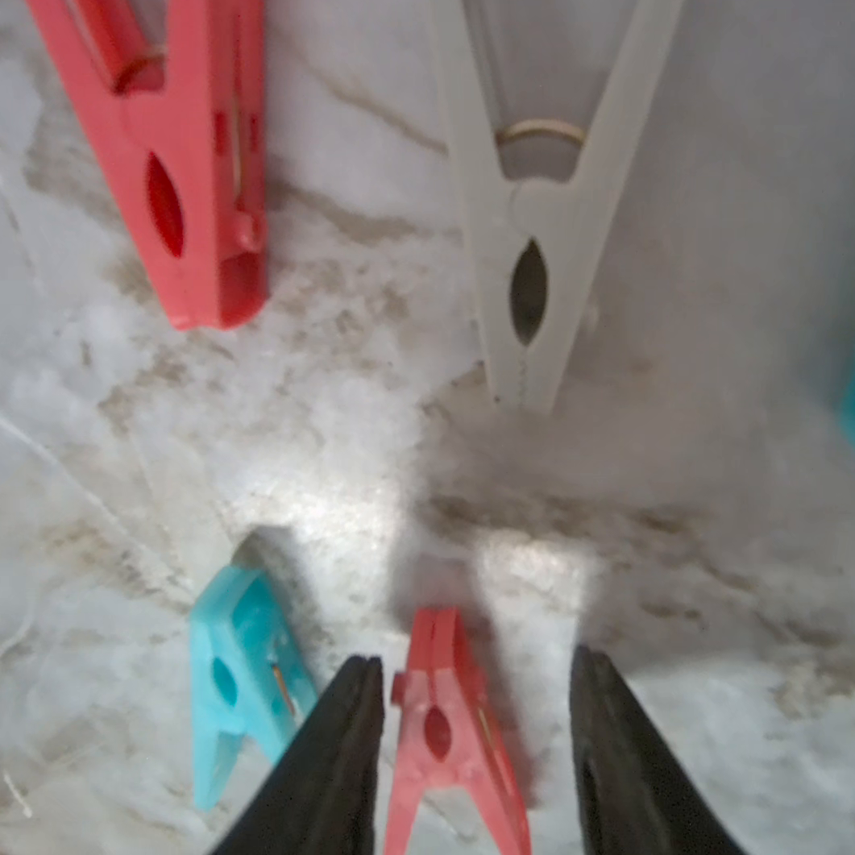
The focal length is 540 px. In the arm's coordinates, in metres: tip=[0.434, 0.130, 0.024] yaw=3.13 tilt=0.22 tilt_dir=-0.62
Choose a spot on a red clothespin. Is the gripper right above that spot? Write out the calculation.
Red clothespin: pixel (451, 736)
Where the gripper would land: (483, 683)
Offset right in the picture ≈ -0.005 m
Offset up in the picture ≈ -0.011 m
Picture right, in the arm's axes = (cos(yaw), sin(yaw)) = (cos(3.13), sin(3.13)) = (-1.000, 0.012)
Picture up, in the arm's axes = (-sin(yaw), cos(yaw)) = (-0.012, -1.000)
Move = offset right × picture right + offset up × picture up = -0.005 × (-1.000, 0.012) + (-0.011) × (-0.012, -1.000) = (0.005, 0.011) m
Goal = tip + move = (0.434, 0.130) + (0.005, 0.011) = (0.439, 0.141) m
Distance to move = √(0.005² + 0.011²) = 0.012 m
Lined up (within 0.02 m)? 0.012 < 0.02, so yes
